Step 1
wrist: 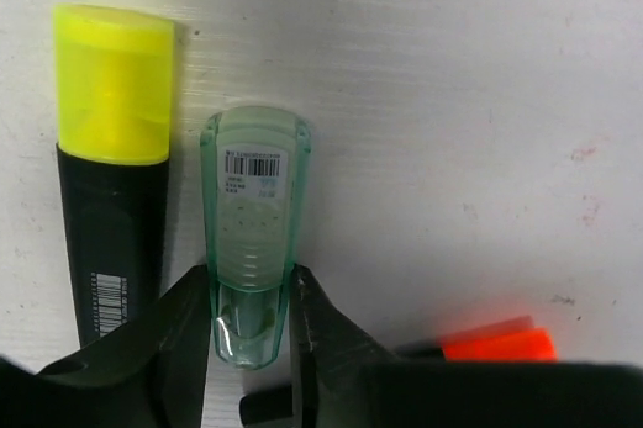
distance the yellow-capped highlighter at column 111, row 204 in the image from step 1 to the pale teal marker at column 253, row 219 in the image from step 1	3.6 cm
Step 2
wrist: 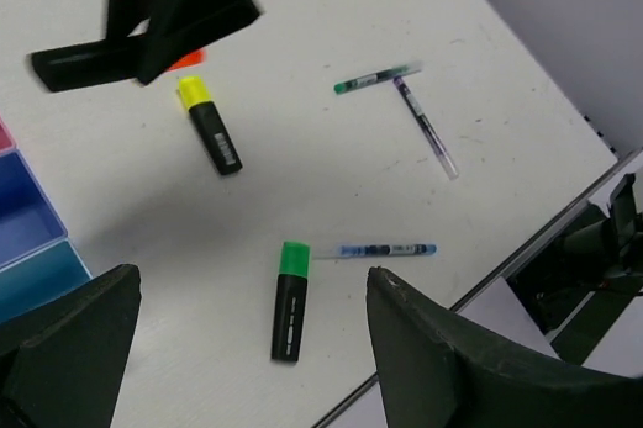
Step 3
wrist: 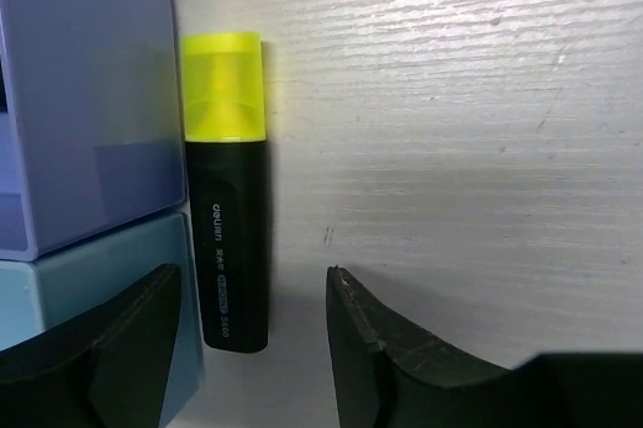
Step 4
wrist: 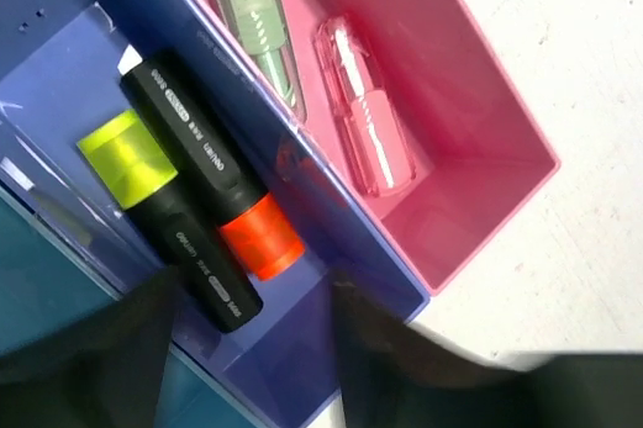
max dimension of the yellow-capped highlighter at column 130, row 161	10.3 cm
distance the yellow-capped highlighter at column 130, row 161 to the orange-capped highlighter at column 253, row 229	5.8 cm
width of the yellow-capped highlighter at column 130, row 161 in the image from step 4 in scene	2.5 cm
